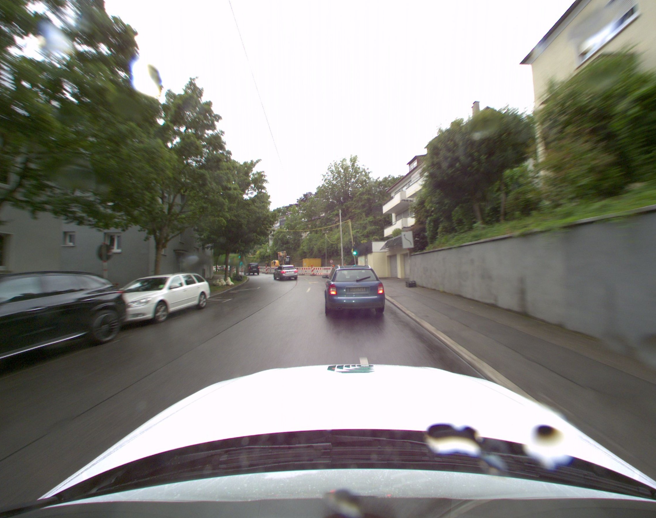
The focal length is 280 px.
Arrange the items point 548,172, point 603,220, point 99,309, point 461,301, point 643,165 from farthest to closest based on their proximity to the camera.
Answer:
point 461,301 → point 99,309 → point 548,172 → point 643,165 → point 603,220

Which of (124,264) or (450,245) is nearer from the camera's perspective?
(450,245)

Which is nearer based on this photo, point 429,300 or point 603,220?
point 603,220

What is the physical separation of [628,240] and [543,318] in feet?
7.84

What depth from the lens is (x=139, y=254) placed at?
59.7ft

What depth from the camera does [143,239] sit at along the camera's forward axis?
15674 mm

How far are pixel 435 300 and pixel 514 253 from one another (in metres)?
3.15

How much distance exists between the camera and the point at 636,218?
3.79 meters

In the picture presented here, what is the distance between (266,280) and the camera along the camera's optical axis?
93.6ft

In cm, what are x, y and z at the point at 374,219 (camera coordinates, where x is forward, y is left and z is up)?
(3960, -671, 554)

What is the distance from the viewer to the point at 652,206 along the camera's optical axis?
356 centimetres

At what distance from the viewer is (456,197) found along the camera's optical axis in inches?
496

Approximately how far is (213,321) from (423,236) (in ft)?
41.0

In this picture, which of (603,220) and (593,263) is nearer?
(603,220)

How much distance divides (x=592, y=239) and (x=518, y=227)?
10.7ft

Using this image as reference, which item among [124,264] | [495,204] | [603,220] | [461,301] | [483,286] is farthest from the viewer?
[124,264]

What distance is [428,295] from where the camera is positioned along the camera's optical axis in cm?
1077

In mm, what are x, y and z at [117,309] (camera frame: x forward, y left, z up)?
(7029, 4928, -1174)

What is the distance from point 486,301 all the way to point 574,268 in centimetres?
329

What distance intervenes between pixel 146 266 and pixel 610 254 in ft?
68.6

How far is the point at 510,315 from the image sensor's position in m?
6.44

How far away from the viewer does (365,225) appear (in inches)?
1541

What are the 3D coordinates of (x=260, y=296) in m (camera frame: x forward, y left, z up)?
(13.76, 3.15, -1.79)
